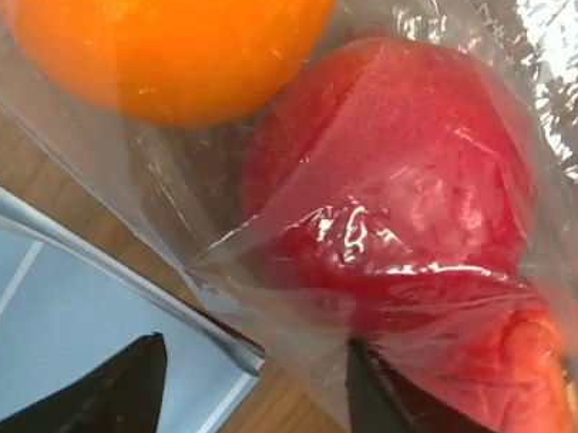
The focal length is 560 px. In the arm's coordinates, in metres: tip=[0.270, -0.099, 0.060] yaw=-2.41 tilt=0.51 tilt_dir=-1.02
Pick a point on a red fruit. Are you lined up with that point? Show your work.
Red fruit: at (387, 185)
Where the gripper would land: (246, 284)
Offset right in the picture ~ 0.029 m
Offset up in the picture ~ 0.046 m
Picture right, in the arm's axes = (cos(yaw), sin(yaw)) = (cos(-2.41), sin(-2.41)) = (-0.744, -0.668)
Picture up, in the arm's axes = (-sin(yaw), cos(yaw)) = (0.668, -0.744)
Move = offset right * picture right + offset up * picture up = 0.029 * (-0.744, -0.668) + 0.046 * (0.668, -0.744) = (0.009, -0.054) m
Goal = tip + move = (0.270, -0.099) + (0.009, -0.054) = (0.279, -0.153) m
Length of the move = sqrt(0.009**2 + (-0.054)**2) = 0.055 m
Lined up (within 0.02 m)? 0.055 >= 0.02, so no
